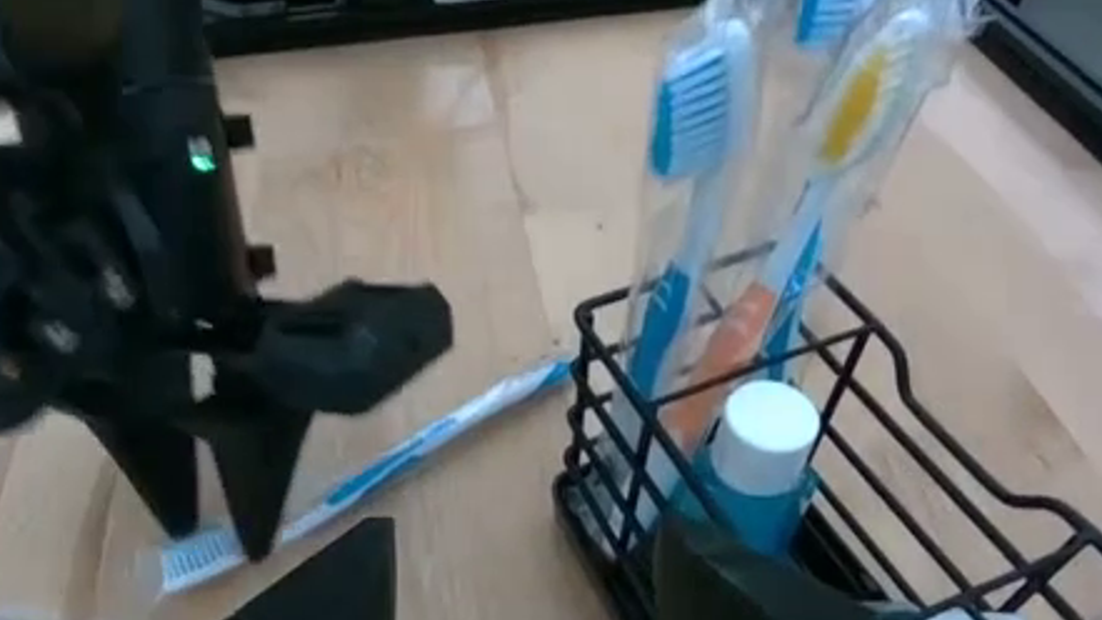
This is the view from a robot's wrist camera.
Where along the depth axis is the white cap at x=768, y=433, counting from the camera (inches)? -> 7.7
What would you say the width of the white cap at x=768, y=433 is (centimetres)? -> 2.1
